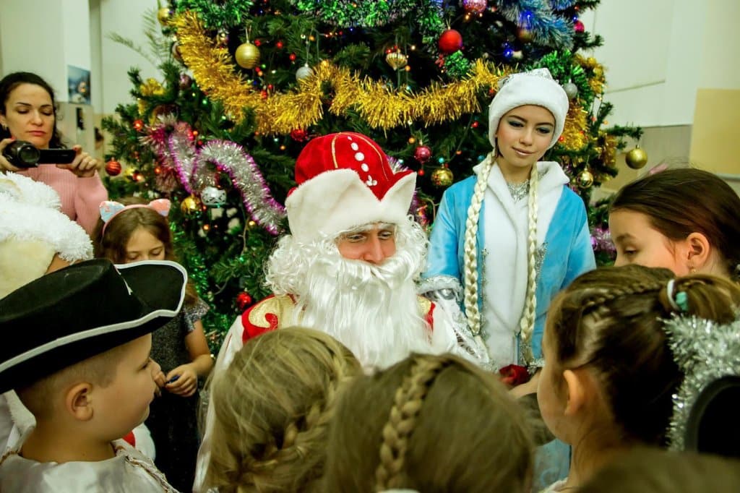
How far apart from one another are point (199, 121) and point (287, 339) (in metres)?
2.31

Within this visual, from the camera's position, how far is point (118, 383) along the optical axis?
1.20 metres

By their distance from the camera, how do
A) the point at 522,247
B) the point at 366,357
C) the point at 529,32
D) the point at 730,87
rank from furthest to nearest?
1. the point at 730,87
2. the point at 529,32
3. the point at 522,247
4. the point at 366,357

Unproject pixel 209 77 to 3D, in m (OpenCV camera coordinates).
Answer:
(-0.86, -0.91, 2.94)

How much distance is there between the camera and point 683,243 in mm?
1484

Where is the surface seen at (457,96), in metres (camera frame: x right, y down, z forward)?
(0.45, -0.77, 2.82)

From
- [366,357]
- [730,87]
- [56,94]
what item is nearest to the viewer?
[366,357]

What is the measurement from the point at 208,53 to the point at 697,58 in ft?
10.7

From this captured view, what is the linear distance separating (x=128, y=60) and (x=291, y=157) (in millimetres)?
4398

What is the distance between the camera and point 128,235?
7.24ft

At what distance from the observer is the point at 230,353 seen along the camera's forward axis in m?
1.77

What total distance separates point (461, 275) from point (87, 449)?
4.96 ft

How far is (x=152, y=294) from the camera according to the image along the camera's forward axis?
1.36 m

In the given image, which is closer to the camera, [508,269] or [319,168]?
[319,168]

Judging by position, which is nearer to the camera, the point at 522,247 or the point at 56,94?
the point at 522,247

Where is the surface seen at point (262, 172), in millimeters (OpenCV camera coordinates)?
(-589, -407, 3002)

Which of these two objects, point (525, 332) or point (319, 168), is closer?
point (319, 168)

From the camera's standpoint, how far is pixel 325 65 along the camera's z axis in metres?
2.83

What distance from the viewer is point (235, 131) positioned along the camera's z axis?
2.79 metres

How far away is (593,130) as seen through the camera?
10.3ft

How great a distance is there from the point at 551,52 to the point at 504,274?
4.90ft

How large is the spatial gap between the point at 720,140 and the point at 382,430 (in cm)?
396

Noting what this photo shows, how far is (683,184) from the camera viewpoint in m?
1.53
